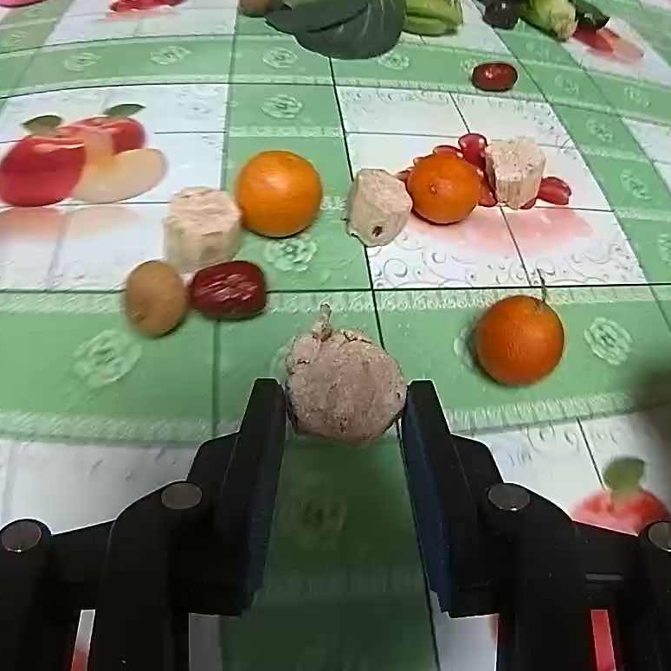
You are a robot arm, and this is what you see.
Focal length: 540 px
Query: If the small brown fruit at (157, 301) tows the orange at (277, 183) behind it, which way is the pair heading in the image, left or right?
Options: left | right
Result: left
Query: To grab the small brown fruit at (157, 301) from the side while staying clear of the orange at (277, 183), approach from its right or left side, camera's view?
Options: left | right
Result: left
Query: If you push the red date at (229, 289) toward the centre of the photo, on which side of it are you, right or left?
Options: left | right
Result: left
